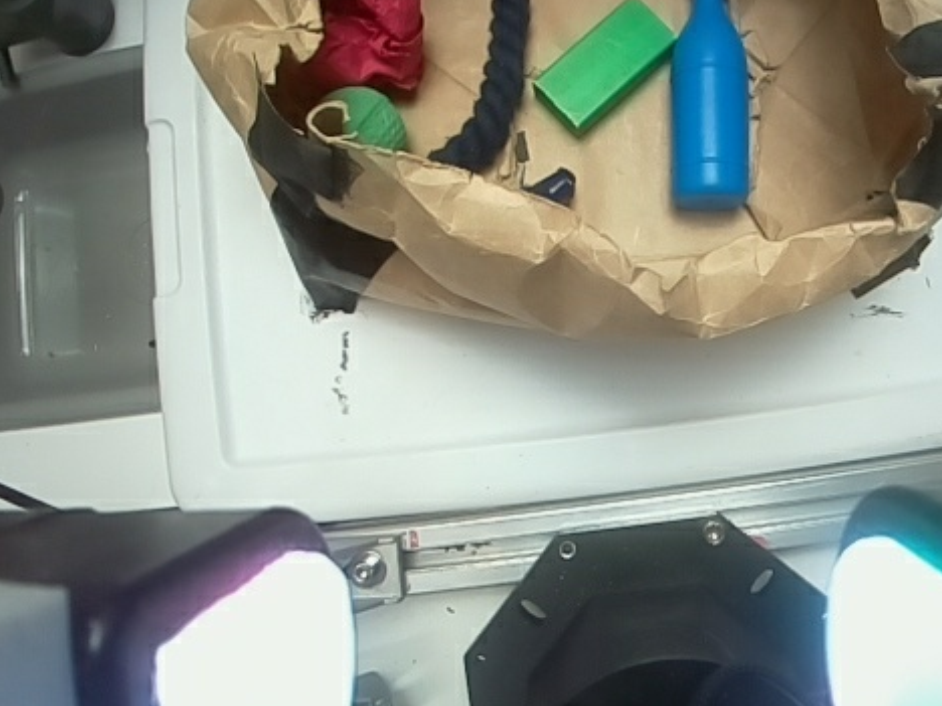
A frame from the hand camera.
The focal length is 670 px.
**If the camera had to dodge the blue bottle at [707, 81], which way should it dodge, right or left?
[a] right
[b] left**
[b] left

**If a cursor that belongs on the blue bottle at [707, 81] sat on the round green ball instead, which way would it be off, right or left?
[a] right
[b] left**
[b] left

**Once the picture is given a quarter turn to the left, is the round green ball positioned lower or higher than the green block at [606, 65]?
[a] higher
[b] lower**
[b] lower

